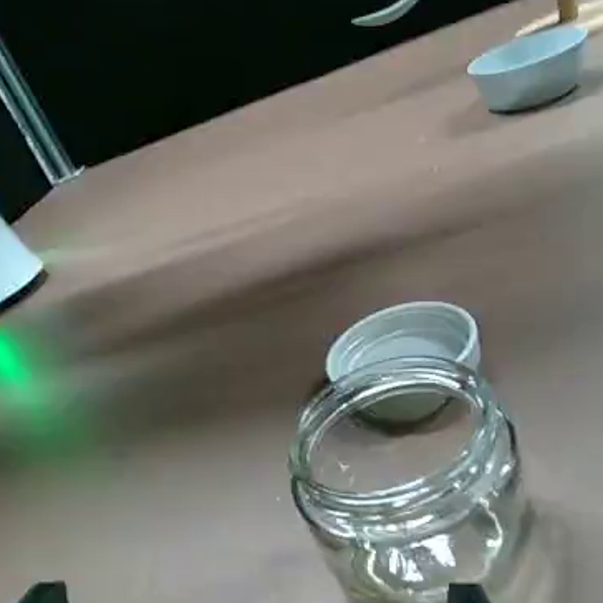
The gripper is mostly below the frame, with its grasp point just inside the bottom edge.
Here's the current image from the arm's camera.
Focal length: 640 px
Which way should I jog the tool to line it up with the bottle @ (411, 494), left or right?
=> Right.
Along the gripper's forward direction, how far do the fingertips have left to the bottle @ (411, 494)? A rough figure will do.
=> Roughly 0.08 meters.
